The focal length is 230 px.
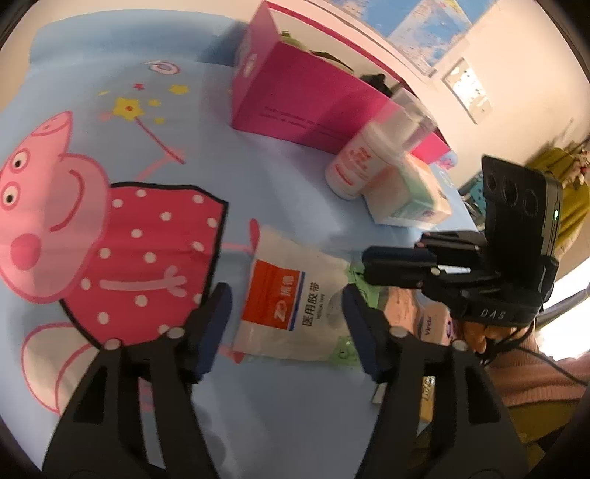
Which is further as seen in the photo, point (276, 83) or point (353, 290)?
point (276, 83)

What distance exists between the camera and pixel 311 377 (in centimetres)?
12.0

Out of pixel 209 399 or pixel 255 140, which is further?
pixel 255 140

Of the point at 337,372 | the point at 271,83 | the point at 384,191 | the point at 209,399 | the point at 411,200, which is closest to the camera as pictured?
the point at 209,399

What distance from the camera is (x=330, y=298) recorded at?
136mm

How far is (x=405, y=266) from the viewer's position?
13.4cm

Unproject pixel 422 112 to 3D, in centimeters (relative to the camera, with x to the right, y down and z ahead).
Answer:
(10.6, -9.3, 13.5)

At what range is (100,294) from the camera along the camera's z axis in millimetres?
84

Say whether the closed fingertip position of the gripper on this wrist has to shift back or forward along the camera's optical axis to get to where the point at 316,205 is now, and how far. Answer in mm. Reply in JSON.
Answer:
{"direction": "forward", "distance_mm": 60}

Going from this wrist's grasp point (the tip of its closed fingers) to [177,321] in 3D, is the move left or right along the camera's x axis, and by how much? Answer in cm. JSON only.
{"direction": "left", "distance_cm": 5.6}

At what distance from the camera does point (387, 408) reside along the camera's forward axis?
0.139 feet

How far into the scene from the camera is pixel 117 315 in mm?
85

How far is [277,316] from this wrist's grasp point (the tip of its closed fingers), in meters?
0.016

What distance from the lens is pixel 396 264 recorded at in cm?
13.6

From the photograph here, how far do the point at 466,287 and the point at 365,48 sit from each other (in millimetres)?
398

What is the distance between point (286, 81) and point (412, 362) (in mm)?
188

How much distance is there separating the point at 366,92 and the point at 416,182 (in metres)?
0.097

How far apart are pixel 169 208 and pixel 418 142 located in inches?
7.73

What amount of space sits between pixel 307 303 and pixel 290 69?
164mm

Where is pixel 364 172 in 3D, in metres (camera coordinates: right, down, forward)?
(0.068, -0.051, 0.183)

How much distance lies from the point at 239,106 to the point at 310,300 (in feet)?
0.530

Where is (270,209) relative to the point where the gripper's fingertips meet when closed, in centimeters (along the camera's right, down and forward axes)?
(-1.1, -5.1, 3.4)

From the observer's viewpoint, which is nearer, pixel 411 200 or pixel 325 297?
pixel 325 297

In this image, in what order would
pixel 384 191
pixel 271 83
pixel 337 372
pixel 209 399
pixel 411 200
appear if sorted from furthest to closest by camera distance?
pixel 384 191 > pixel 411 200 > pixel 271 83 > pixel 337 372 > pixel 209 399

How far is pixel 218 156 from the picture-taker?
164 mm

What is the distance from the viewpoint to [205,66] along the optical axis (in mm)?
221

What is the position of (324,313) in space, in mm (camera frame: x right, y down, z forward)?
(24, 50, 132)
